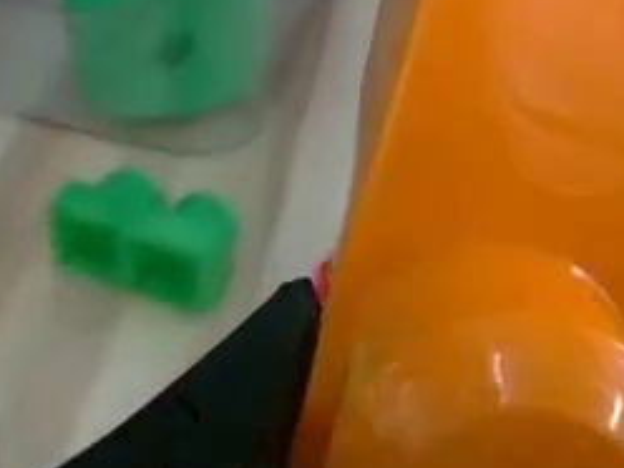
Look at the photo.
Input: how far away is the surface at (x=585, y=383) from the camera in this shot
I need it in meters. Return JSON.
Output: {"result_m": 0.061}
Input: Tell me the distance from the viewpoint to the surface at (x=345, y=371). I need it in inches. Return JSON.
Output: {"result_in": 3.1}
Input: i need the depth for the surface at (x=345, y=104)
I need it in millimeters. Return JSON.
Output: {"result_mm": 392}
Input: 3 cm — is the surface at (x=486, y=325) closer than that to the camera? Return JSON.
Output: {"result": false}
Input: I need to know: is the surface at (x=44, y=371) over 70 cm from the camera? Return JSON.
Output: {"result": false}
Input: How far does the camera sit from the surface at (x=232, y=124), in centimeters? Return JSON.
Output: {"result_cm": 37.0}
